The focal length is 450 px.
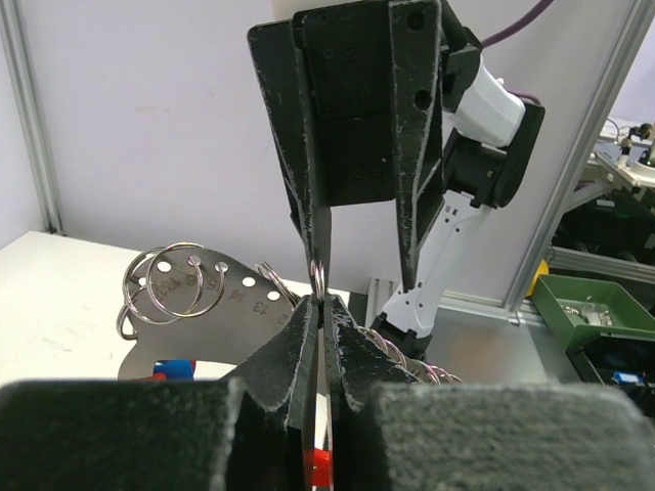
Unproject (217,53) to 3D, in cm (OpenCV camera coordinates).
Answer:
(-18.9, -32.9, 76.2)

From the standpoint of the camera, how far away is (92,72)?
0.809 m

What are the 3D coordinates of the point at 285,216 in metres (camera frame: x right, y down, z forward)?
(-0.085, -0.058, 0.894)

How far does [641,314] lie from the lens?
873 millimetres

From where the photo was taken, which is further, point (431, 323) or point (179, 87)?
point (179, 87)

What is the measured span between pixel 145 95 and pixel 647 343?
1012 mm

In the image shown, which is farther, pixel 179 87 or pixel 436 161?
pixel 179 87

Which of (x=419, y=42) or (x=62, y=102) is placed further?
(x=62, y=102)

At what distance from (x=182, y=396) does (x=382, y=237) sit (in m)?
0.868

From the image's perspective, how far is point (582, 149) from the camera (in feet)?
2.421

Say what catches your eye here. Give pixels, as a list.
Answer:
- curved silver plate (227, 297)

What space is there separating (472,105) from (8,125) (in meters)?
0.838

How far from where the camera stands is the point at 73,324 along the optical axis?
721 millimetres

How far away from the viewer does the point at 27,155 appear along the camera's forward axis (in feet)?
2.911

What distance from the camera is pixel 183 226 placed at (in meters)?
0.940

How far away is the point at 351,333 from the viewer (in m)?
0.106

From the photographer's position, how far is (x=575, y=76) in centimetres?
69.4

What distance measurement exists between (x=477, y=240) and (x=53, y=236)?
86.6 cm
